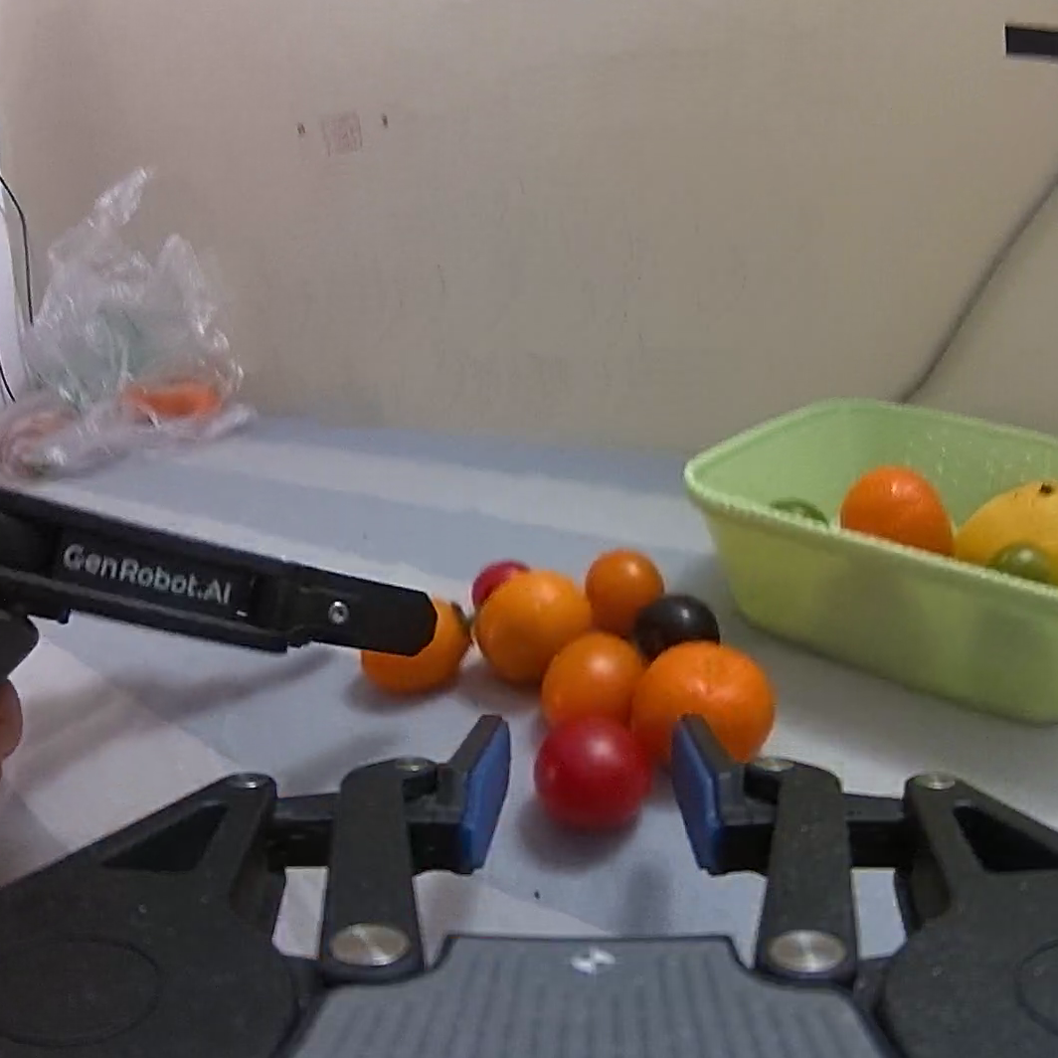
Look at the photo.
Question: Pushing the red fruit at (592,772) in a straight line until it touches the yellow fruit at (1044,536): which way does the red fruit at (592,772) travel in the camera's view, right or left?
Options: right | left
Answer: right

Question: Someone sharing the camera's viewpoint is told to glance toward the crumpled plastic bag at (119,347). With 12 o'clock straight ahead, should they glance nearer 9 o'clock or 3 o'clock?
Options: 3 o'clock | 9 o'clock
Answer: 9 o'clock

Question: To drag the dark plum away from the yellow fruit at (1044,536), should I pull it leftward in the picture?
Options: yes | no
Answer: yes

